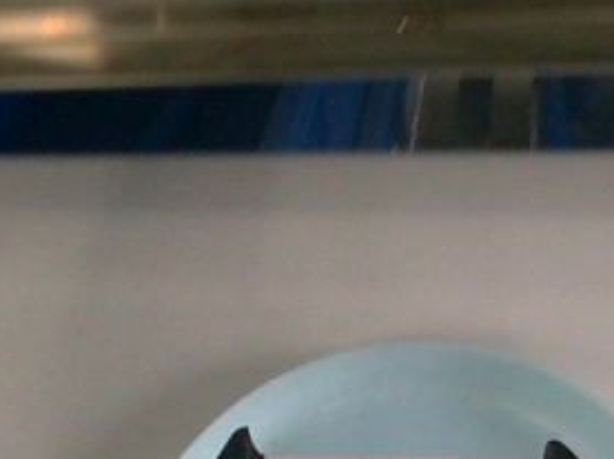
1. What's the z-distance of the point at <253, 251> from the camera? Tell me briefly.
The z-distance from the camera to the point at <253, 251> is 36.2 centimetres.
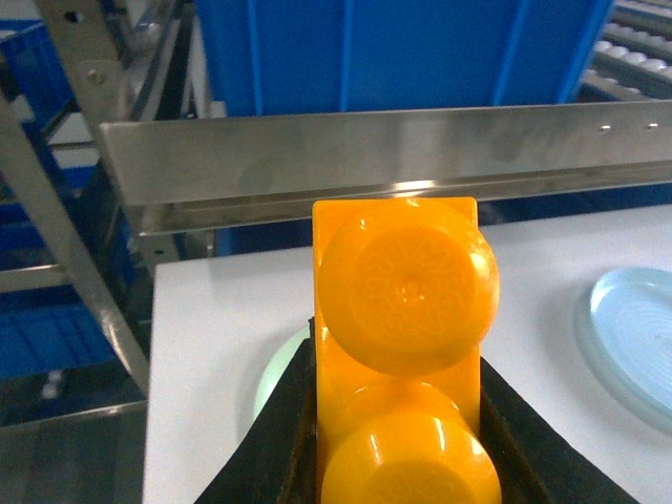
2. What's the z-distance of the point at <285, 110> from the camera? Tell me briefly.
The z-distance from the camera to the point at <285, 110> is 32.2 centimetres.
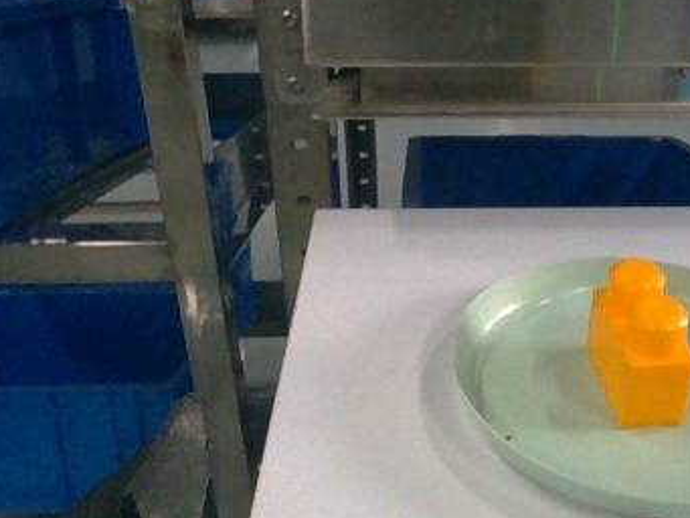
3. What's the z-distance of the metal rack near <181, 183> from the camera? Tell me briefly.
The z-distance from the camera to the metal rack near <181, 183> is 65.4 centimetres.
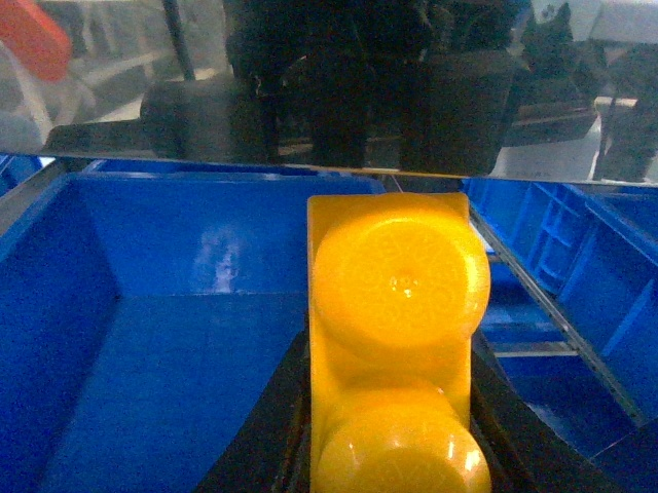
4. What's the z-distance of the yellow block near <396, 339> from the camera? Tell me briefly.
The z-distance from the camera to the yellow block near <396, 339> is 6.7 centimetres.
